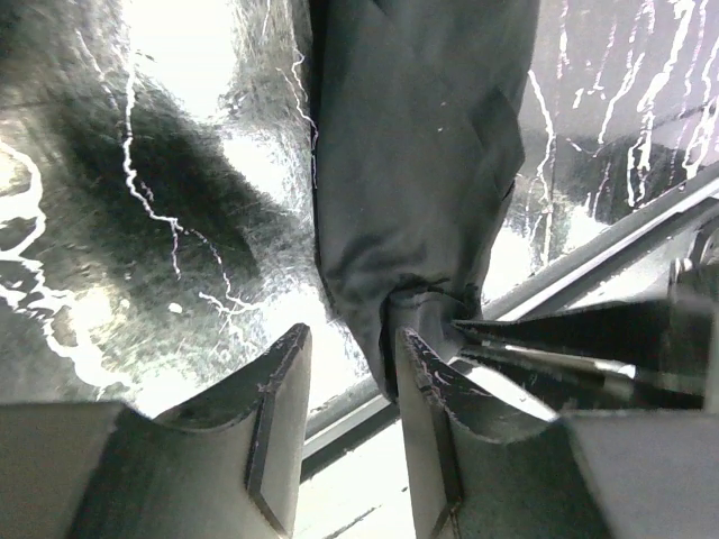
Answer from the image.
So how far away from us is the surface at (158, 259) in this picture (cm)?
13.5 cm.
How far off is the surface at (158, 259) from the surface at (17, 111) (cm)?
5.1 cm.
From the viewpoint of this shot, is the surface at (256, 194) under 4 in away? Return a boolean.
False
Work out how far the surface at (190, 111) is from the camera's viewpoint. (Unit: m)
0.121 m.
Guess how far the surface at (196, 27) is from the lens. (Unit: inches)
4.4 in.
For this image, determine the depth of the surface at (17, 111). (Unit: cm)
10.2 cm.
